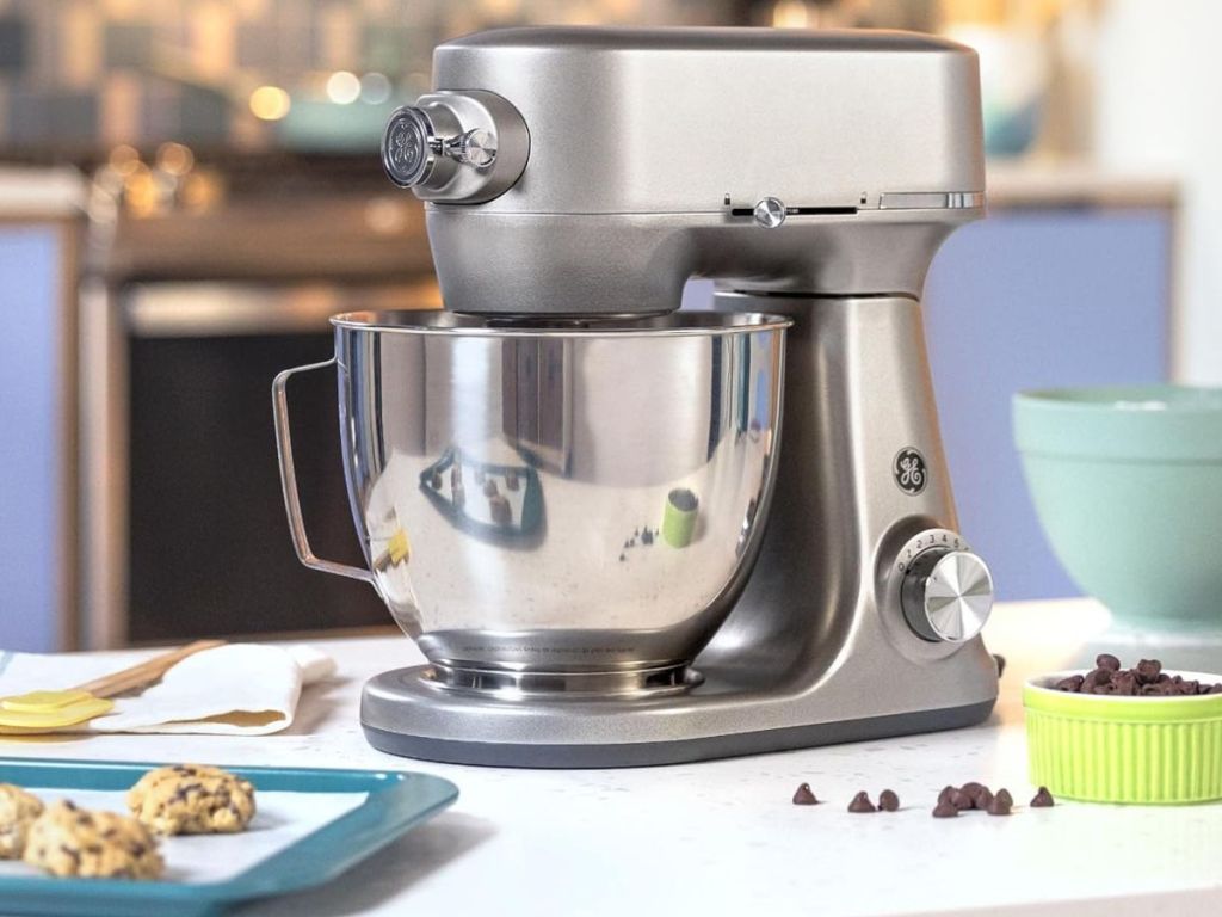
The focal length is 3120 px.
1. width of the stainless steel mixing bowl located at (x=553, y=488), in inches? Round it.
10 inches
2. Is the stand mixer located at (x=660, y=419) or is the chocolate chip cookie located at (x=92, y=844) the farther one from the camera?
the stand mixer
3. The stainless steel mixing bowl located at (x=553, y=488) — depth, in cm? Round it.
156 centimetres
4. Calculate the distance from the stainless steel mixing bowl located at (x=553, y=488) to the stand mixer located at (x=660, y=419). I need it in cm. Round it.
6 centimetres
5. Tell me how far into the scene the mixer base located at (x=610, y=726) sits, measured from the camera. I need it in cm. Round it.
159 centimetres
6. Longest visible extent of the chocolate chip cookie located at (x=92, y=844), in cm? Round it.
6 centimetres
